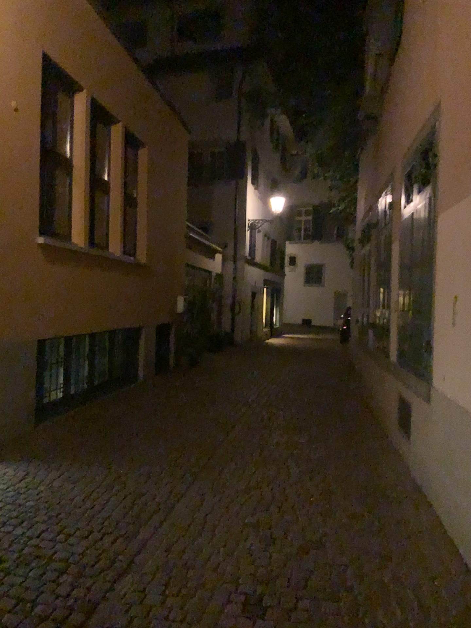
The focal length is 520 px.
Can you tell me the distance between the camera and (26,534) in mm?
3299

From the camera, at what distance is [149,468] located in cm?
465

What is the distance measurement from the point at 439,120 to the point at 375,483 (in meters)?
2.90

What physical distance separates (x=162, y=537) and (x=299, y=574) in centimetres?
94

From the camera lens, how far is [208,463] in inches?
191

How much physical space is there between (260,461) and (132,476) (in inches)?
47.4

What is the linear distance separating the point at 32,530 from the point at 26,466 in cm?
116

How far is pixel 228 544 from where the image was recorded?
10.7ft

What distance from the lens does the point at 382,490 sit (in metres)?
4.14

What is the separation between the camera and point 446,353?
3.70 metres

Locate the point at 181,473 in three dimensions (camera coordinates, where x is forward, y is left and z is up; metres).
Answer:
(4.57, 0.46, -1.45)

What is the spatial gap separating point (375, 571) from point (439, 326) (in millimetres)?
1809

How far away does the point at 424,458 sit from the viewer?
13.4ft

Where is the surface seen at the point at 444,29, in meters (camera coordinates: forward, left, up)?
(3.78, -1.52, 2.01)

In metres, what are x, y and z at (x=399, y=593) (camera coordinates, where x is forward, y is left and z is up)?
(2.75, -0.87, -1.51)

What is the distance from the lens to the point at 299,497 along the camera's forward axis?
402 cm

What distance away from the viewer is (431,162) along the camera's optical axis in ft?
13.5
